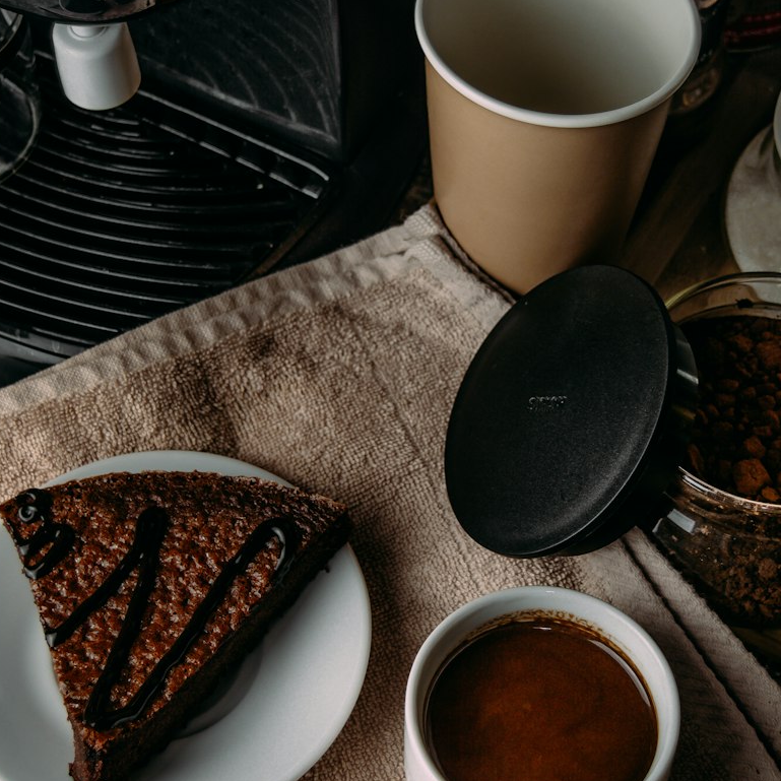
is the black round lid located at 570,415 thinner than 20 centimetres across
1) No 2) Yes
2
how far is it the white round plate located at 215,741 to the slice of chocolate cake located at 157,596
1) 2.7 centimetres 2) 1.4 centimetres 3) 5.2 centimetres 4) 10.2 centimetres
3
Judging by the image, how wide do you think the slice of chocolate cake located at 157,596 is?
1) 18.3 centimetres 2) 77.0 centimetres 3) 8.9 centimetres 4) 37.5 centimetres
3
